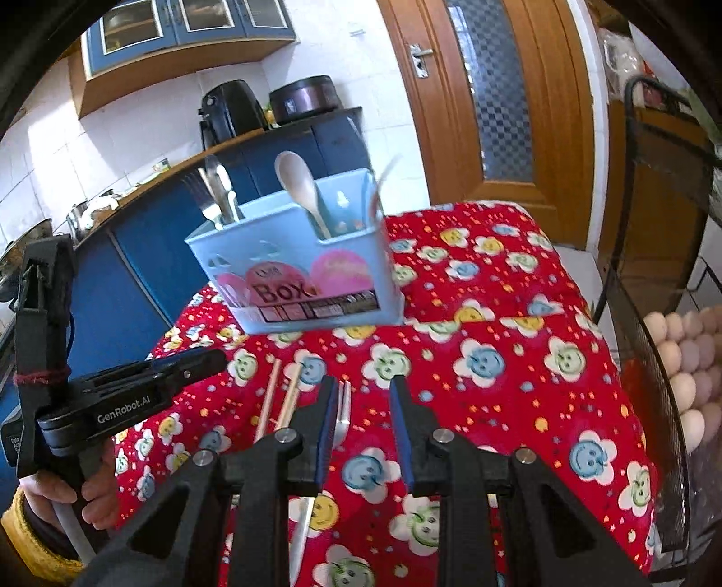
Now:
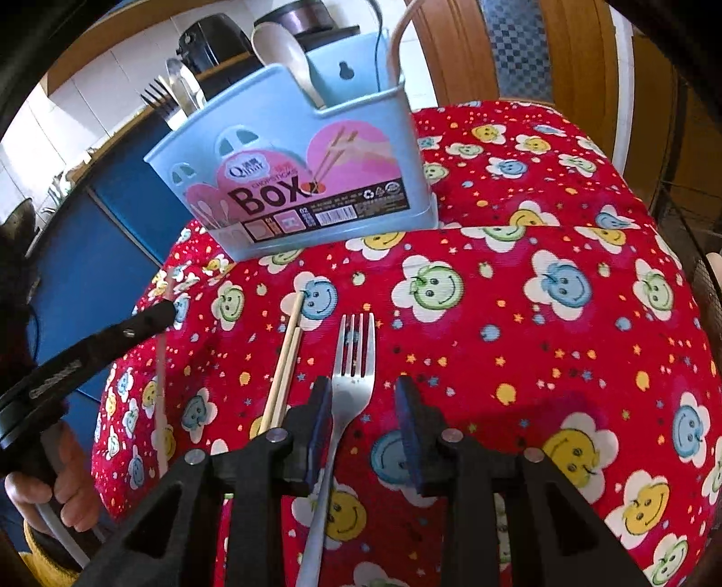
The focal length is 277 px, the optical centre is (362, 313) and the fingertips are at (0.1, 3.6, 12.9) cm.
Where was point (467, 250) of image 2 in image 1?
[416, 341]
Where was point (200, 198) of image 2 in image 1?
[228, 283]
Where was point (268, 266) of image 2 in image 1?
[275, 342]
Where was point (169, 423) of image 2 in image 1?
[186, 450]
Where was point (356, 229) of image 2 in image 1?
[341, 321]
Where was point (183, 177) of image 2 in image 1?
[217, 264]
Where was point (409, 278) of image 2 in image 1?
[375, 359]
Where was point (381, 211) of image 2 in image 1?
[360, 310]
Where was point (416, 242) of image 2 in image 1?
[382, 334]
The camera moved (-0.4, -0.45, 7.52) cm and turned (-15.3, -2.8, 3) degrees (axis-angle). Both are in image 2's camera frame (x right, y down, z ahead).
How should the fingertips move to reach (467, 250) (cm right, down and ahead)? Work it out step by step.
Match in image 1: (416, 341)
Lens distortion: too large to triangulate
Estimated depth ≈ 14.3 cm
Right of the camera ≈ 5.9 cm
Down from the camera ≈ -3.5 cm
Offset = (right, down, depth) - fingertips = (5.9, -3.5, 14.3) - (0.1, 3.6, 12.9) = (5.8, -7.1, 1.4) cm
Would closing now pinch that exact spot? no
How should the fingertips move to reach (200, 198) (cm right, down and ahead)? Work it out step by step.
Match in image 1: (228, 283)
Lens distortion: too large to triangulate
Estimated depth ≈ 16.8 cm
Right of the camera ≈ -12.1 cm
Down from the camera ≈ -8.6 cm
Offset = (right, down, depth) - fingertips = (-12.1, -8.6, 16.8) - (0.1, 3.6, 12.9) = (-12.2, -12.2, 3.9) cm
Would closing now pinch that exact spot? no
